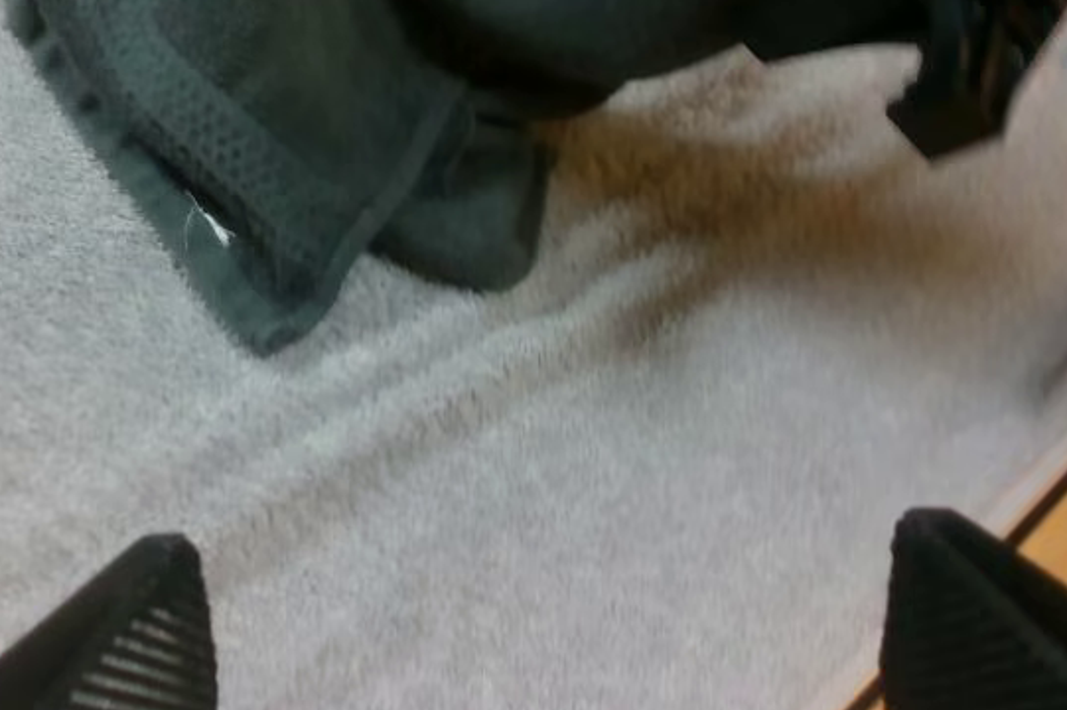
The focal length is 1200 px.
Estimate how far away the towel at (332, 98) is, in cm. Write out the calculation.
True size ≈ 20.8 cm
Opposite edges: (112, 142), (734, 20)
Size in the image = √((734 - 112)² + (142 - 20)²) = 634 px
Depth = focal length · true size / size in the image = 1200 · 20.8 / 634 = 39.4 cm
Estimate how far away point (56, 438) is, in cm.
34.8
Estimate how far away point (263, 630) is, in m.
0.337
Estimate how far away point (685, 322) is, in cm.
43.1
